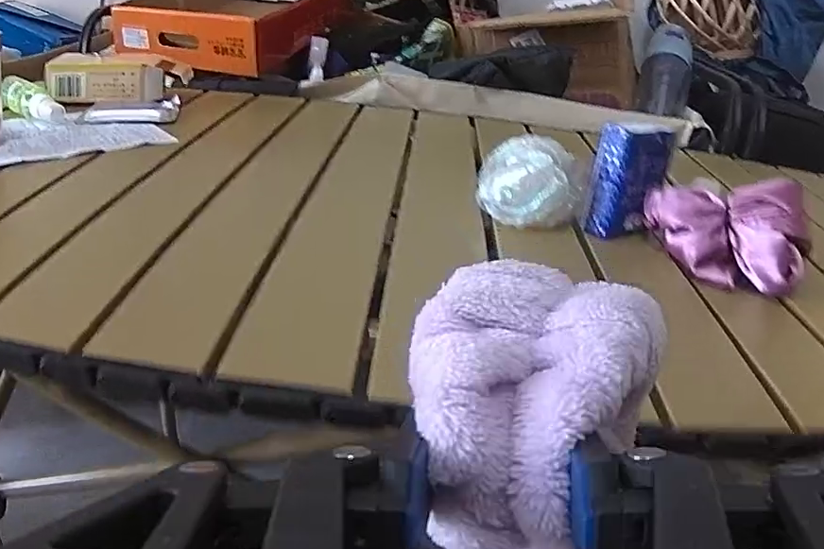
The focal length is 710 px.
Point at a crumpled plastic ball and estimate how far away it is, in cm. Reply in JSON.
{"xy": [525, 182], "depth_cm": 43.5}
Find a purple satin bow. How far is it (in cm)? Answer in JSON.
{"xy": [732, 232], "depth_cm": 41.6}
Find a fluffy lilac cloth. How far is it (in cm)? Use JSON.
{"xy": [532, 374], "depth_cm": 13.0}
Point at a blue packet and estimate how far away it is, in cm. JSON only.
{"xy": [626, 179], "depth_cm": 44.2}
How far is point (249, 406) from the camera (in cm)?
24.7
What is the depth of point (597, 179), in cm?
45.2
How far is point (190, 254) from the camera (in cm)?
34.5
